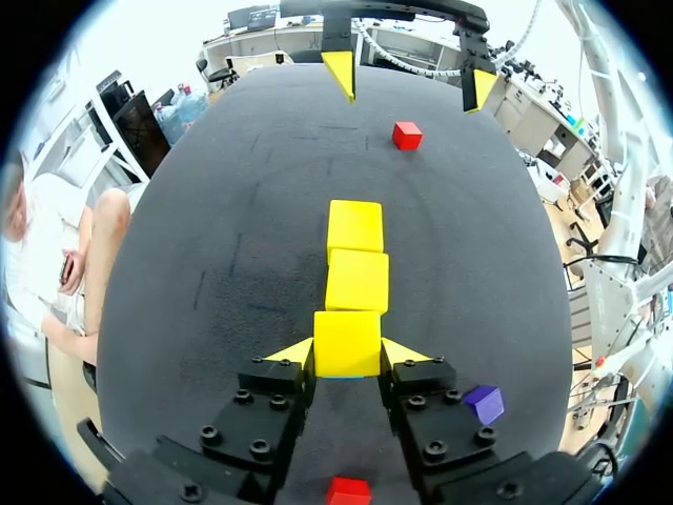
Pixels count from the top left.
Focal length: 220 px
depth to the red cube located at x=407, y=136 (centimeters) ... 26.0
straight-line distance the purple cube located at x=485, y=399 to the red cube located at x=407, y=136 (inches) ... 12.4
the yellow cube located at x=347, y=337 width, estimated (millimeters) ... 31
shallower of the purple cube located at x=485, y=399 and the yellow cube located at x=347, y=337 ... yellow cube
